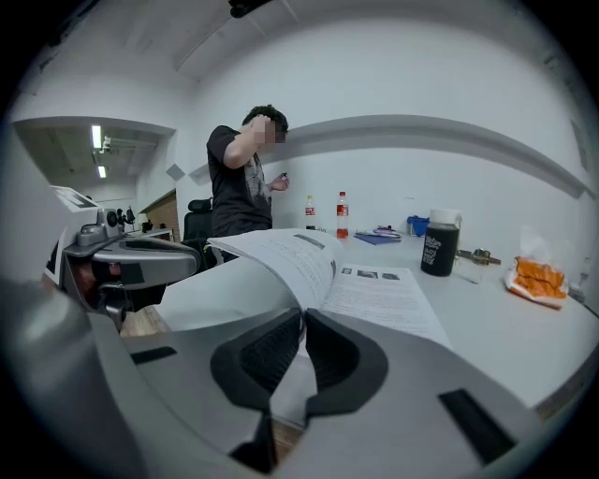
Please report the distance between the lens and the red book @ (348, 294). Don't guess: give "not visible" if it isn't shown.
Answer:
not visible
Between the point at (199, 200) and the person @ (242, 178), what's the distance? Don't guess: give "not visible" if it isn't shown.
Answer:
~1228 millimeters.
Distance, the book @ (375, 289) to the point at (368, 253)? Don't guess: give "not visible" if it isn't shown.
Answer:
~252 millimeters.
